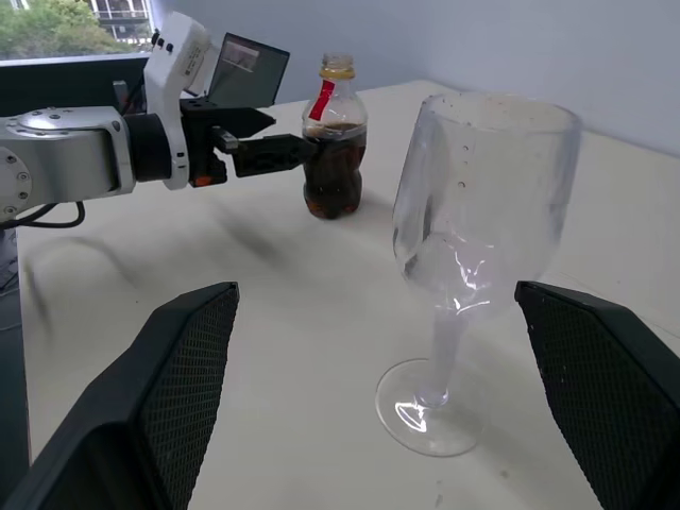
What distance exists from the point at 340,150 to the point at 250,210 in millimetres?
127

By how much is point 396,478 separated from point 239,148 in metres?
0.244

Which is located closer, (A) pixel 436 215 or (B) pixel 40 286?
(A) pixel 436 215

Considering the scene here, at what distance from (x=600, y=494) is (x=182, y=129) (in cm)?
31.6

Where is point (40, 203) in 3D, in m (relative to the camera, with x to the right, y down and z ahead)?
(-0.201, -0.037, 0.286)

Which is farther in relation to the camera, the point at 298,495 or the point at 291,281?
the point at 291,281

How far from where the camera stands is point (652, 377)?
6.1 centimetres

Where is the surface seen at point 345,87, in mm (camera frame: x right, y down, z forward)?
(12, -157, 388)

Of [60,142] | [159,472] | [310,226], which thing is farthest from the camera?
[310,226]

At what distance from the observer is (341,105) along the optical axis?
385 mm

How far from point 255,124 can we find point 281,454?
0.266 metres

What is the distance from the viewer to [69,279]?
1.157 feet

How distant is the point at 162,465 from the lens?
62 millimetres

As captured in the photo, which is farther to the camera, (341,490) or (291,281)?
(291,281)

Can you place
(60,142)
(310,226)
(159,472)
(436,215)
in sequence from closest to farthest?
(159,472), (436,215), (60,142), (310,226)

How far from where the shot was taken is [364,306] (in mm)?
330

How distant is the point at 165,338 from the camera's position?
69 millimetres

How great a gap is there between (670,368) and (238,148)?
11.70 inches

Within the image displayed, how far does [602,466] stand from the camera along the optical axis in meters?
0.071

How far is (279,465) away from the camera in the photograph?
0.737 feet

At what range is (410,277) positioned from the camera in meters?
0.186

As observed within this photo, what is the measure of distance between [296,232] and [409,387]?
20.7 centimetres

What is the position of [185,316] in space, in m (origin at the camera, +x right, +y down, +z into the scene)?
(-0.027, 0.011, 0.075)
